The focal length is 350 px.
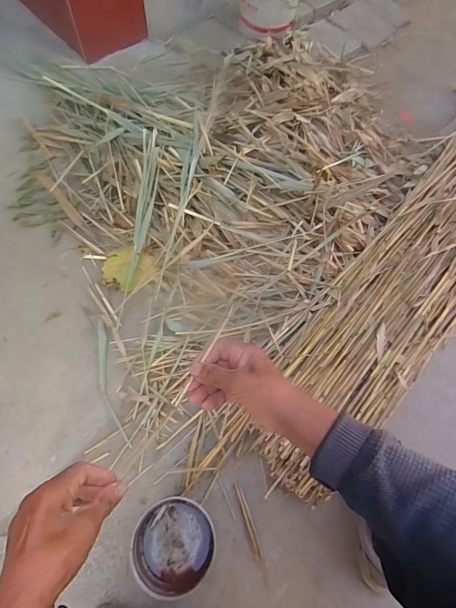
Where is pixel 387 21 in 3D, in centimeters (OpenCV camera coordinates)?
(78.8, -139.5, 171.1)

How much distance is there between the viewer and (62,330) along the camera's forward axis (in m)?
0.889

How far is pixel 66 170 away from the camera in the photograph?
41.05 inches

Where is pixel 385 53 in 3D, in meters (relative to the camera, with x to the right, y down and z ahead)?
(0.719, -1.143, 1.579)

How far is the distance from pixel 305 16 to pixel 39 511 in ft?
6.783

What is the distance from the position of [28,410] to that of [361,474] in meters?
0.775

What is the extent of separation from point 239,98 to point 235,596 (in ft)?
4.348

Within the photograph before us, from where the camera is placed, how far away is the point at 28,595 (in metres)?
0.264

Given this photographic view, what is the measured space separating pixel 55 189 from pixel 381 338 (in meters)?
0.991

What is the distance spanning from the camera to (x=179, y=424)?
0.832m

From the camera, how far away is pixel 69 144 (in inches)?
42.41

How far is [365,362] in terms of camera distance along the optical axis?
2.703 feet

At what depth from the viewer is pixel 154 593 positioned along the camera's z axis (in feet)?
2.099

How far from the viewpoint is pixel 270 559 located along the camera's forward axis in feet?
2.357

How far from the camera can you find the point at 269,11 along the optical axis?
1.297 meters

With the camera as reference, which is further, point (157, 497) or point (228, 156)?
point (228, 156)

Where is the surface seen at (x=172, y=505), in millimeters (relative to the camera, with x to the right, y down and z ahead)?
(-119, 431, 738)

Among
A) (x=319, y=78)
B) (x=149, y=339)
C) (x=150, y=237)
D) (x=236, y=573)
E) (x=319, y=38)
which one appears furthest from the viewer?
(x=319, y=38)

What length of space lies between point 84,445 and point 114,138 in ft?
2.633

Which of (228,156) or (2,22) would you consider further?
(2,22)

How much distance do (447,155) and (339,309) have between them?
80.4 centimetres

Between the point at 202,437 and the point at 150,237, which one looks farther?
the point at 150,237

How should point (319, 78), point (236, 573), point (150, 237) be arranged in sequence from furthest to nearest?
1. point (319, 78)
2. point (150, 237)
3. point (236, 573)
